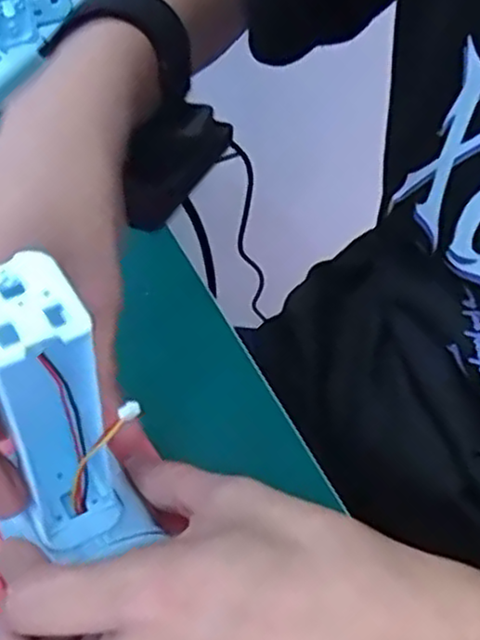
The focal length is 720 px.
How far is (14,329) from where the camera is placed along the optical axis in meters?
0.162

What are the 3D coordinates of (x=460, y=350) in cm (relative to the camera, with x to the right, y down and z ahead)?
(10.1, 1.6, 34.8)

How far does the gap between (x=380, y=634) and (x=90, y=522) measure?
0.097 m

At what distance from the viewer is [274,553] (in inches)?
7.84

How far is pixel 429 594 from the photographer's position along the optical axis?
0.201 m

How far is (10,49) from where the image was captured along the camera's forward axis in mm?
464

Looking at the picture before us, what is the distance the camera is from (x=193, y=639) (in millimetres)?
182

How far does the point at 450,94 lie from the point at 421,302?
0.115 meters

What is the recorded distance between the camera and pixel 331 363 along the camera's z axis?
42.6cm

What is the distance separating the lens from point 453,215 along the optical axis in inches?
12.81

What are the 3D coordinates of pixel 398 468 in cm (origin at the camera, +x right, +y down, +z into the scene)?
(7.7, 7.4, 35.8)

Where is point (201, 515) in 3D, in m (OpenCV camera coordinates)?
(-0.013, 0.063, 0.223)

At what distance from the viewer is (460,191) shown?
31.5 cm

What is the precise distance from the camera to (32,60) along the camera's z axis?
46.7 cm
